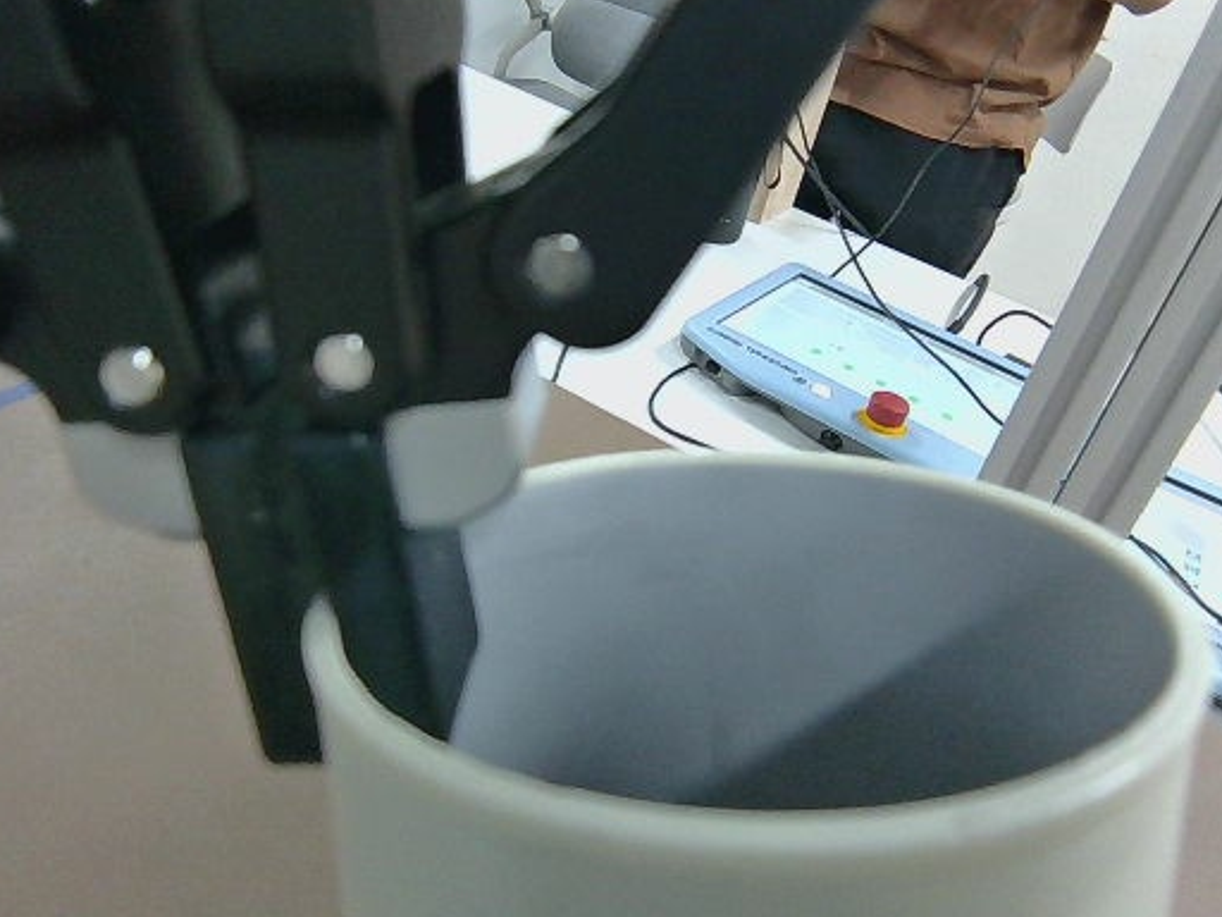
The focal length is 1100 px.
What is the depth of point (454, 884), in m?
0.073
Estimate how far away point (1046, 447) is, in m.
0.441
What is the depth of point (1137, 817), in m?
0.072
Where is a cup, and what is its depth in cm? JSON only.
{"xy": [805, 712], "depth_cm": 14.8}
